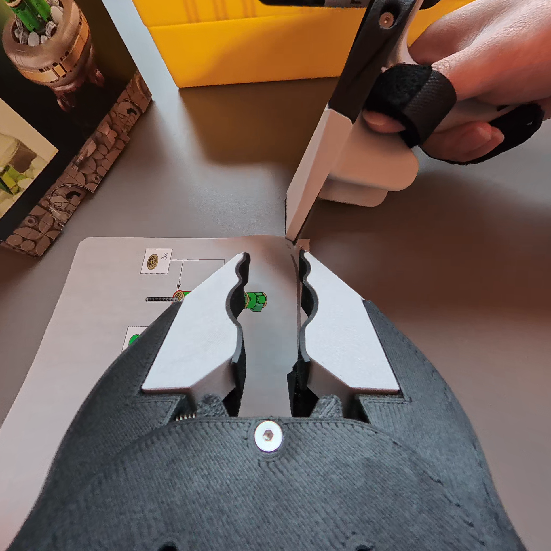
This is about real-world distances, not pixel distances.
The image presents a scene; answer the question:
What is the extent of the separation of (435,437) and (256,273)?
129mm

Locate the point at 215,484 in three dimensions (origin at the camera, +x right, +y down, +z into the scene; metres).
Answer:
(-0.011, 0.039, 0.044)

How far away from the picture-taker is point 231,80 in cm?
23.5

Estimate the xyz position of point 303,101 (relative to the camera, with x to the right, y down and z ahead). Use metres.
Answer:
(0.028, -0.171, 0.227)

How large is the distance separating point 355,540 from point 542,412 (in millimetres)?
164

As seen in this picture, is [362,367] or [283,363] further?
[283,363]

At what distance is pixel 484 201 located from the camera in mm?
176

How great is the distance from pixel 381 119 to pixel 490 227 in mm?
125

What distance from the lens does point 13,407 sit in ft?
0.46

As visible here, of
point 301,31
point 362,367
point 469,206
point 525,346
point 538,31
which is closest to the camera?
point 362,367

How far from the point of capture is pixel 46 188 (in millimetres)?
169

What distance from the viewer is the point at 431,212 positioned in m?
0.17

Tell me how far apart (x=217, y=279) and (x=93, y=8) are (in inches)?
9.19

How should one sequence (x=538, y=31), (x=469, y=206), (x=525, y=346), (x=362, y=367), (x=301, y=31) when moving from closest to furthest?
(x=362, y=367)
(x=538, y=31)
(x=525, y=346)
(x=469, y=206)
(x=301, y=31)

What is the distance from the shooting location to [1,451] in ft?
0.43

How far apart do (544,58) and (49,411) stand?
0.30 metres

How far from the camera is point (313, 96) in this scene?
228 mm

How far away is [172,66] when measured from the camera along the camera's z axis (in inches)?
8.69

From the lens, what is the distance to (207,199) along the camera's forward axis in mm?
191

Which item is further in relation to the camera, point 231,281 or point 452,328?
point 452,328

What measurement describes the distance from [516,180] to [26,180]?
1.172 feet

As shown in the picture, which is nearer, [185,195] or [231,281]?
[231,281]

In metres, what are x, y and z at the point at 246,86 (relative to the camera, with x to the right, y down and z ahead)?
(-0.030, -0.195, 0.239)
